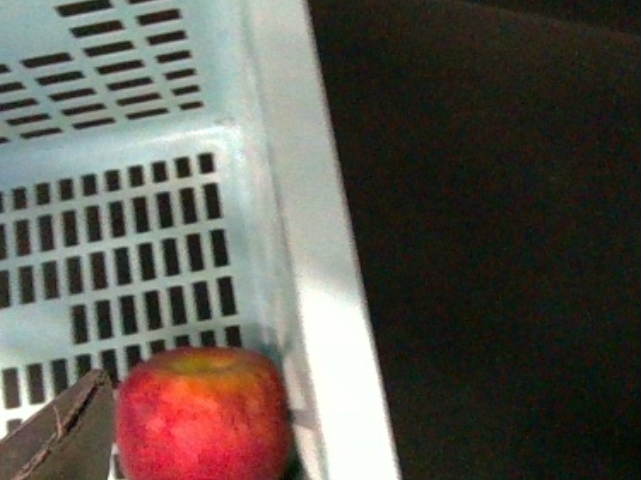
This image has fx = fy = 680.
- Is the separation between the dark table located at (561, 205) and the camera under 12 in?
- no
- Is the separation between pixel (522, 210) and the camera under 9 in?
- no
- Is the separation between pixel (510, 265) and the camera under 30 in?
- yes
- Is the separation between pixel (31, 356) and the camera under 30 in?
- yes
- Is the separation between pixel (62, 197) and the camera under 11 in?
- no
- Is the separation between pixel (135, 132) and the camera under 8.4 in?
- no
